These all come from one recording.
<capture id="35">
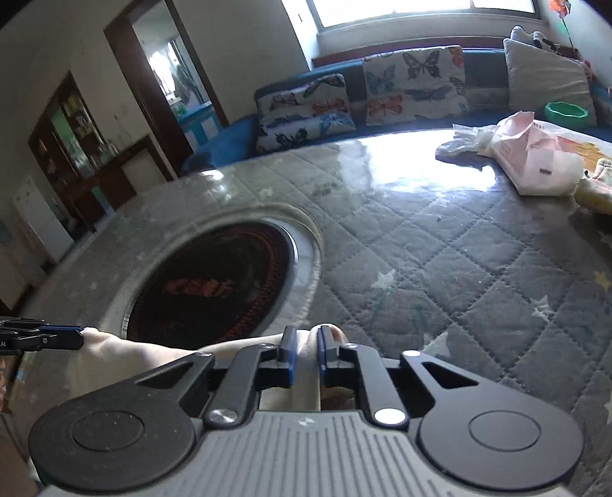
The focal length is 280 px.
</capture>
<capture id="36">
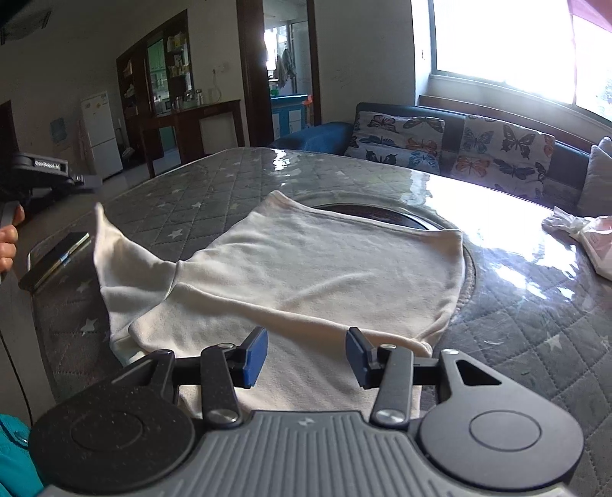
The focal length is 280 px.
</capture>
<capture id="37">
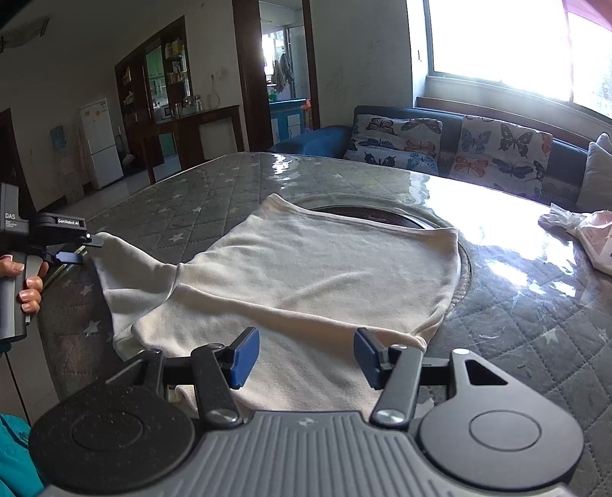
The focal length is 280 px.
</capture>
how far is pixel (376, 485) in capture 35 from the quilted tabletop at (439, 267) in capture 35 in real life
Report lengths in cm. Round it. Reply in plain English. The distance is about 20 centimetres.
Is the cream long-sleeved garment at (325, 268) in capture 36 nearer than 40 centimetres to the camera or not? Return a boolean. true
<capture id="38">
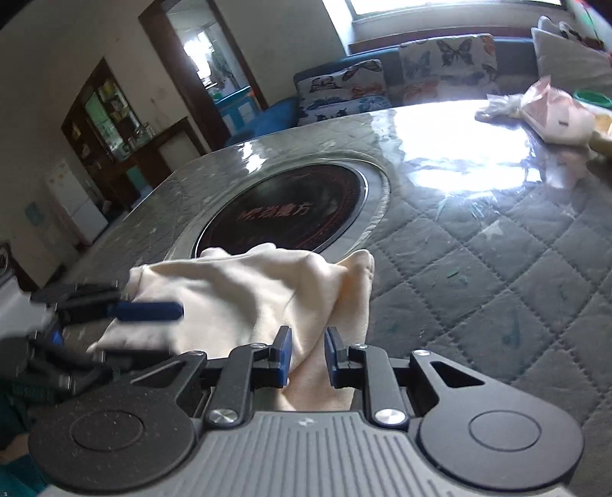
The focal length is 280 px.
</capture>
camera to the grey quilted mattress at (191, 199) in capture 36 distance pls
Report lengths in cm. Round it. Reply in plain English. About 50 centimetres from the camera.
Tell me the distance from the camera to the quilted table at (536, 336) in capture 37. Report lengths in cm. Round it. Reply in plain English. 19 centimetres, roughly.
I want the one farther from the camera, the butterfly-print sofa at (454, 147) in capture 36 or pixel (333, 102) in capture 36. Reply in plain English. Pixel (333, 102) in capture 36, by depth.
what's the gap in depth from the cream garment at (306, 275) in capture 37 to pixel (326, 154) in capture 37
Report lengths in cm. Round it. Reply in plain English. Something like 138 centimetres.
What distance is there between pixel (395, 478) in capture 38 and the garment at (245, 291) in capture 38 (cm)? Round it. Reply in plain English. Close to 17 centimetres.
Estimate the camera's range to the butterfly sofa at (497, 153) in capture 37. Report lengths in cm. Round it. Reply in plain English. Roughly 133 centimetres from the viewpoint.
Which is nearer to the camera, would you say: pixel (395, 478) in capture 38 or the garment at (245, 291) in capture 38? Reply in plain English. Pixel (395, 478) in capture 38 is closer to the camera.
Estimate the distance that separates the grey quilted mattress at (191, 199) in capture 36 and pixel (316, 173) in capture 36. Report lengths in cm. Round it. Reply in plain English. Close to 26 centimetres.
